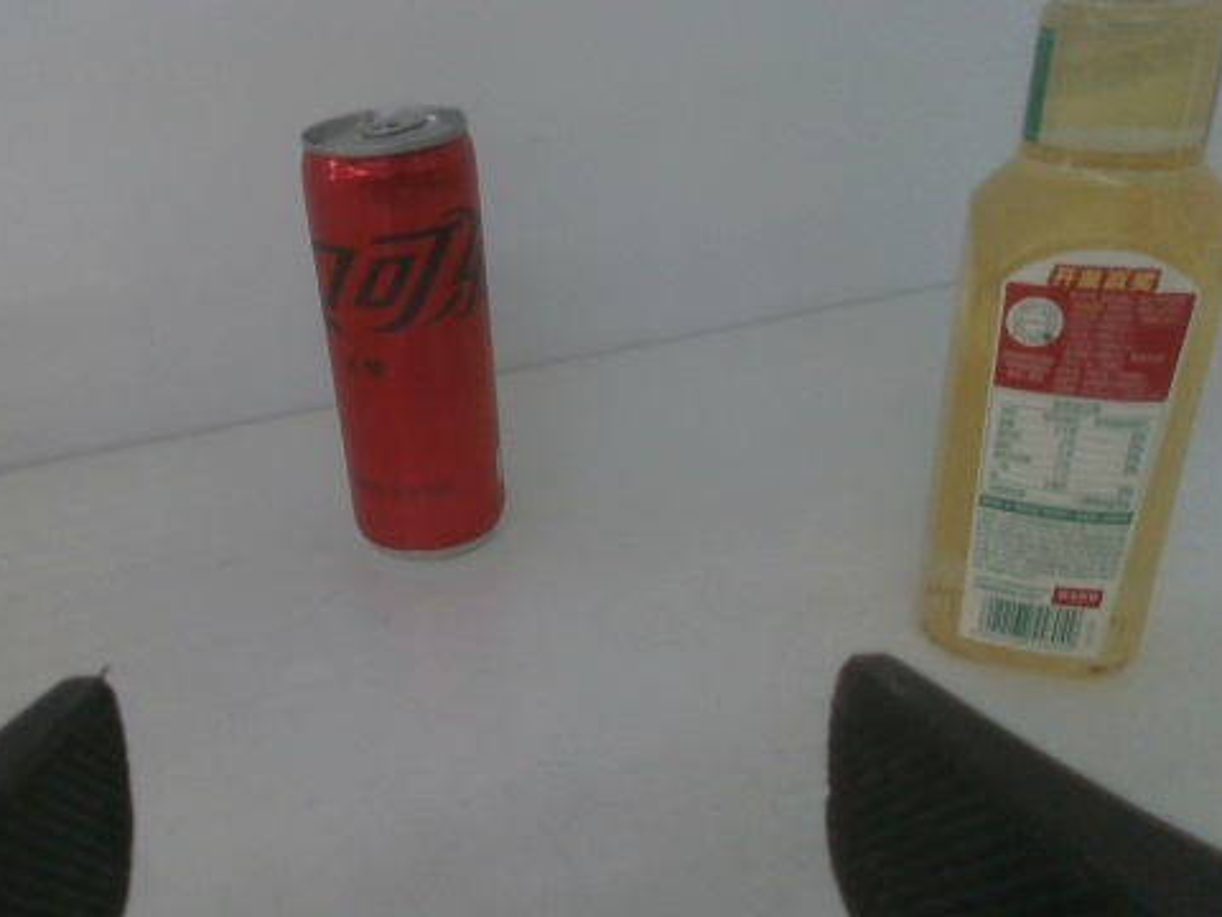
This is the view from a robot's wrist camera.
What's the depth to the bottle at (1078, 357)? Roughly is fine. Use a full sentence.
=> The bottle at (1078, 357) is at a depth of 11 inches.
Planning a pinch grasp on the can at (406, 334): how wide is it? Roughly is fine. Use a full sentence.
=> The estimated width of the can at (406, 334) is 2 inches.
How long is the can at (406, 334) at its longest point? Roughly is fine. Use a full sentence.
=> The maximum extent of the can at (406, 334) is roughly 6 inches.
